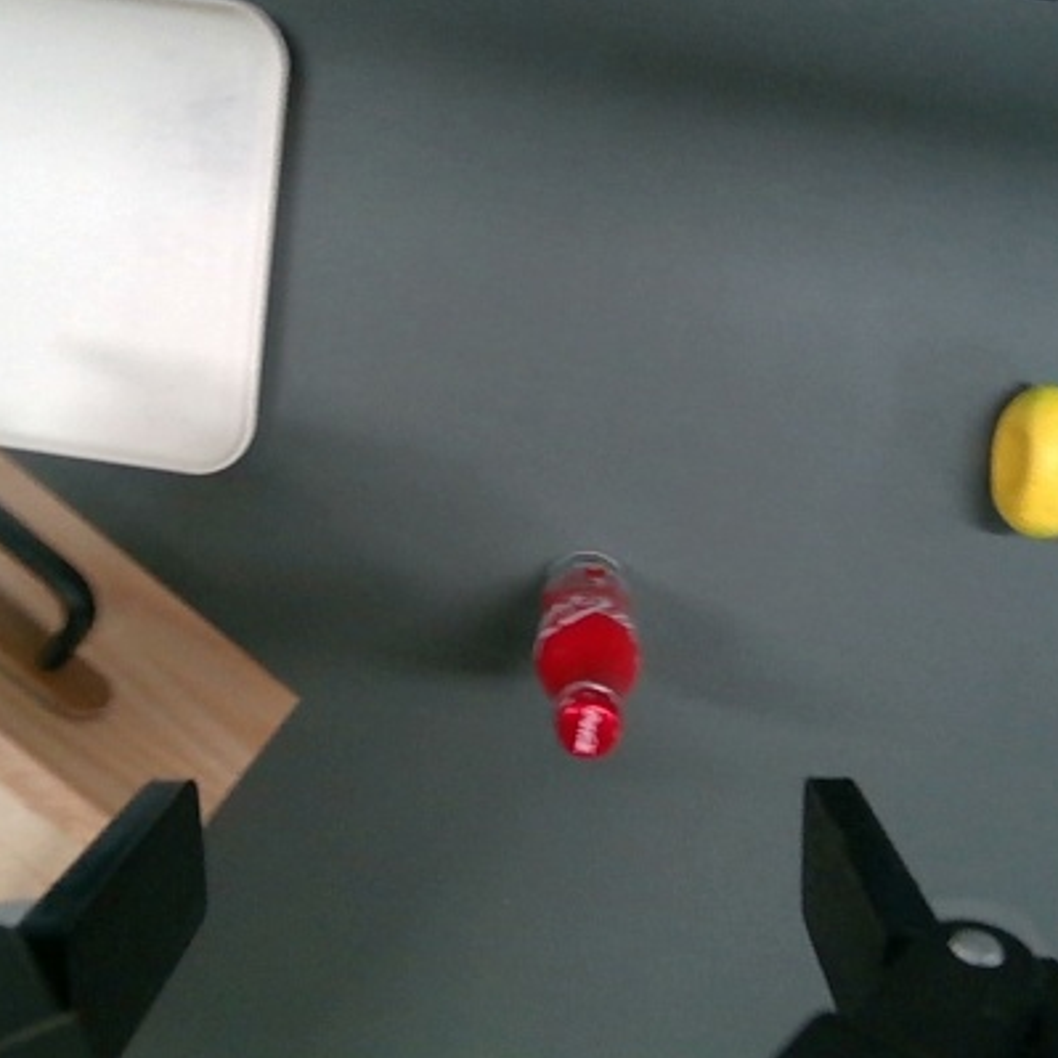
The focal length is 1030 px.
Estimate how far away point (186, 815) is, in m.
0.143
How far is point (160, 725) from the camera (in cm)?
38.1
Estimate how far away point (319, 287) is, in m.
0.595
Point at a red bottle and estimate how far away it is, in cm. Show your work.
Pixel: (587, 653)
Endpoints: (535, 666), (637, 645)
Apparent size = sqrt((637 - 535)**2 + (666 - 645)**2) = 104 px
Real size ~ 5.1 cm
Distance from the camera = focal length * real size / apparent size = 1030 * 5.1 / 104 = 50.5 cm
